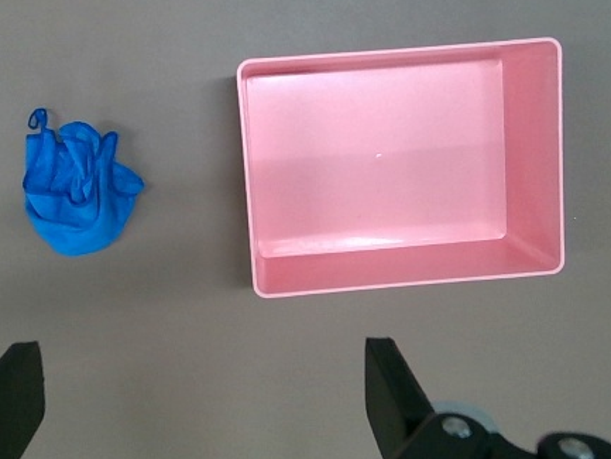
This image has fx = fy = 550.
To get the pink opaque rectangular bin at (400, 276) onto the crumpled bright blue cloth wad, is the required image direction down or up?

up

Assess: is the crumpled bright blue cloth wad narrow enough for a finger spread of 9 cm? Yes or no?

No

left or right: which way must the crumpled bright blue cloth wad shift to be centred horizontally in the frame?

right

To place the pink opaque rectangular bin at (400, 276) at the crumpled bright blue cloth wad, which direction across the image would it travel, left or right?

left

